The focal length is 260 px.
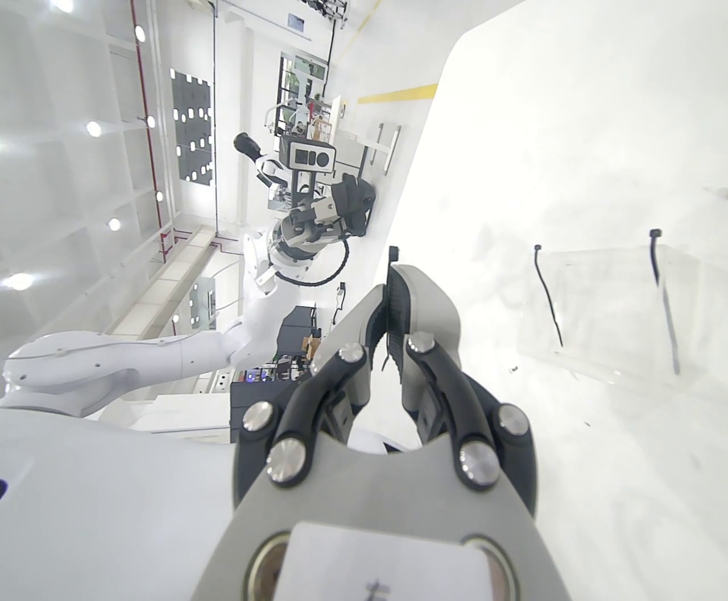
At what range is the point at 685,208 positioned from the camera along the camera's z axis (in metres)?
0.174

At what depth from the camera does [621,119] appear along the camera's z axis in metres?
0.216

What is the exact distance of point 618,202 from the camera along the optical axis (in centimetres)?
20.9

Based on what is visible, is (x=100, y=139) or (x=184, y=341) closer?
(x=184, y=341)

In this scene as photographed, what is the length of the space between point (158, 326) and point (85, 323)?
0.978m

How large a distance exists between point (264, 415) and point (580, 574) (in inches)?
11.60

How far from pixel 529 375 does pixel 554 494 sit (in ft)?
0.316

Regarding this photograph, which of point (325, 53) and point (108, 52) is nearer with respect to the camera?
point (108, 52)

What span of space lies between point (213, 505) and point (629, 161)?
0.566m

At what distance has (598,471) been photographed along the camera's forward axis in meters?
0.196

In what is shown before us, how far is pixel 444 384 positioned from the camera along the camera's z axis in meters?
0.076

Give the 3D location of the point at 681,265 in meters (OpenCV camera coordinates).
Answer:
(0.200, -0.011, 0.171)

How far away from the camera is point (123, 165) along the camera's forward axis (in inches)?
187.12

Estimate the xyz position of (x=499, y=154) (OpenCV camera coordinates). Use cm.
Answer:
(15.3, -17.0, 34.0)

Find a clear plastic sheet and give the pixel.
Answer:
(602, 346)

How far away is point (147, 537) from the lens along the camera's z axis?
10.59 inches

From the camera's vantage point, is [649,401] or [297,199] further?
[297,199]

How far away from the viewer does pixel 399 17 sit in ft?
9.712
